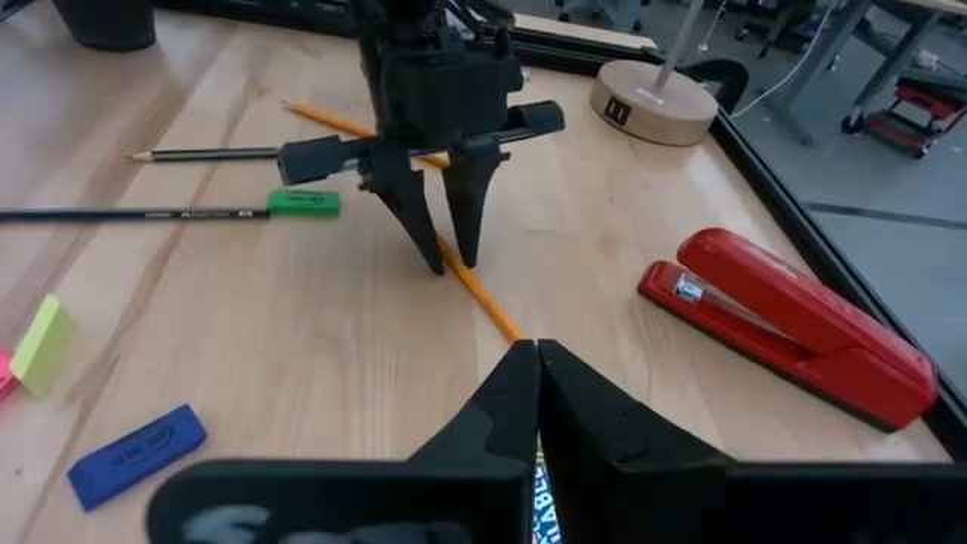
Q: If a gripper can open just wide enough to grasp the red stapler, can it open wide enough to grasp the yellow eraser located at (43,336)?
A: yes
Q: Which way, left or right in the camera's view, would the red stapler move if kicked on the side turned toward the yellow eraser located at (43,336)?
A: right
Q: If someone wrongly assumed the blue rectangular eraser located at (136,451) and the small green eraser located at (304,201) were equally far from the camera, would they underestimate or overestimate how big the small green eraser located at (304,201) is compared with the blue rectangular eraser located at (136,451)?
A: underestimate
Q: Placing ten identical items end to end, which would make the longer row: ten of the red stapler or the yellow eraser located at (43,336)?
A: the red stapler
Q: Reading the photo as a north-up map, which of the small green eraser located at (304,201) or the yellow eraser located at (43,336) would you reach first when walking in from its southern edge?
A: the yellow eraser
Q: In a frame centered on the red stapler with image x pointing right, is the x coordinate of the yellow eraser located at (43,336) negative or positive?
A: negative
